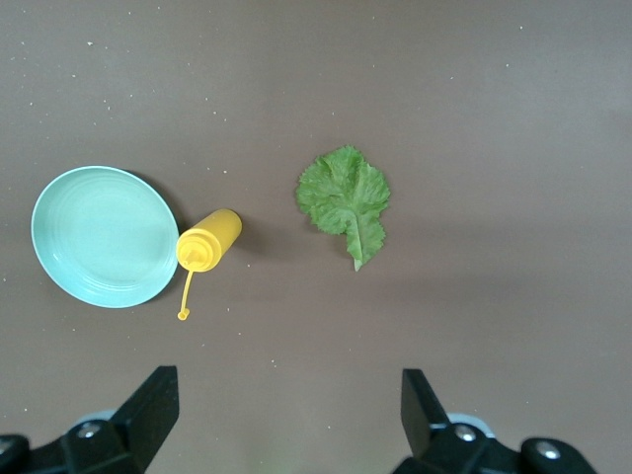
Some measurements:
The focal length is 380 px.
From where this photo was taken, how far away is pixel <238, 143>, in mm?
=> around 509 mm
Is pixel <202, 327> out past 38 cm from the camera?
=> yes
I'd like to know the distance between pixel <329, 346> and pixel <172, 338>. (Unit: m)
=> around 0.24 m
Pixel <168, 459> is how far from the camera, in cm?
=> around 63 cm
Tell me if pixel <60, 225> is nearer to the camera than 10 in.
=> no
